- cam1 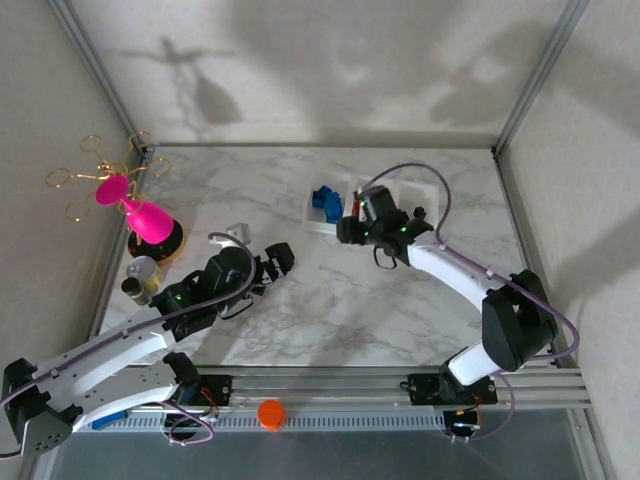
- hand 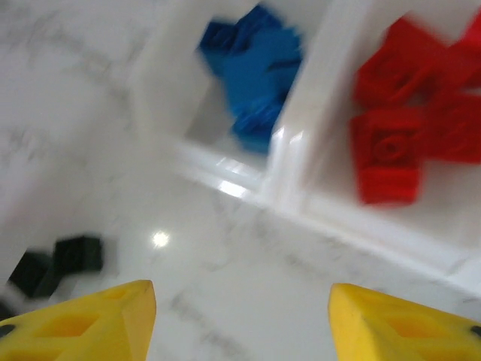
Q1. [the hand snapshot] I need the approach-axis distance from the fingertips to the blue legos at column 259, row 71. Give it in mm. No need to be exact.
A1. 133

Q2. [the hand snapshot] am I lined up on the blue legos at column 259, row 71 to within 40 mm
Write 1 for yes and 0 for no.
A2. 0

